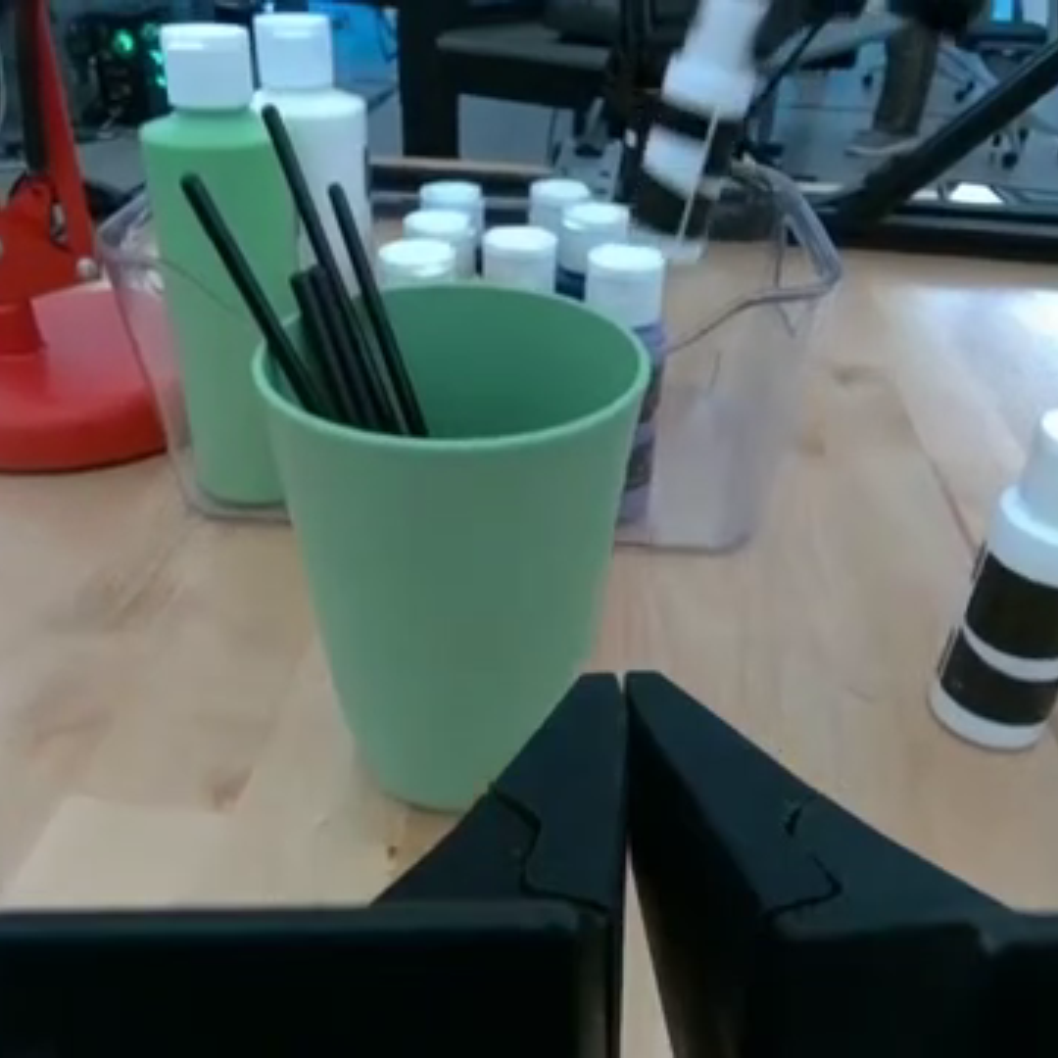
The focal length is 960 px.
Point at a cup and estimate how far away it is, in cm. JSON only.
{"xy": [465, 545], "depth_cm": 19.7}
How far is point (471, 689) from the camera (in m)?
0.228
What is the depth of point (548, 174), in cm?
72.7
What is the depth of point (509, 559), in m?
0.203
